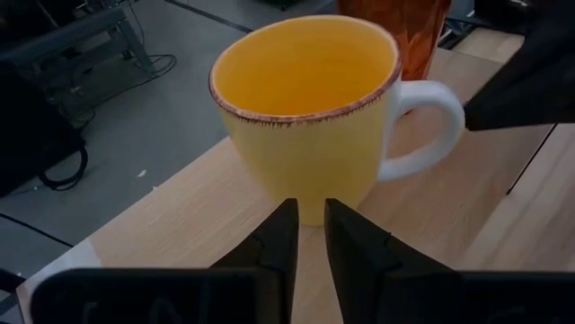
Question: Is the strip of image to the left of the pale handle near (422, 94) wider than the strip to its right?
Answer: Yes

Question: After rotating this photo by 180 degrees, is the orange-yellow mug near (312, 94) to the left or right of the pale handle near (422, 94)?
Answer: Right

